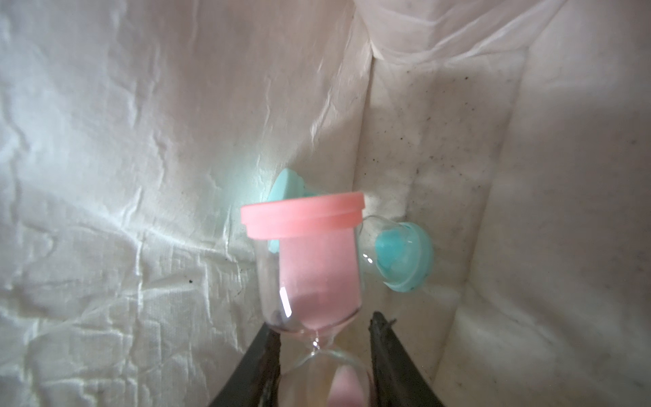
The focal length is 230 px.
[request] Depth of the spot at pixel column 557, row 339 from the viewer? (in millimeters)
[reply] roughly 108 millimeters
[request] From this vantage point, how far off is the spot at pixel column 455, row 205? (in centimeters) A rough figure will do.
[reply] roughly 15 centimeters
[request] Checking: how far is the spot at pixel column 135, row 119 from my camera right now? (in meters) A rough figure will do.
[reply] roughly 0.06 meters
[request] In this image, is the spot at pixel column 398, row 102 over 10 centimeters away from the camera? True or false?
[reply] true
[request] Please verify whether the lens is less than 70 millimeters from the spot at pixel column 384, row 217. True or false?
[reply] false
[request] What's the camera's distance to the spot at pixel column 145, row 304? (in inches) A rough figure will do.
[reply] roughly 4 inches
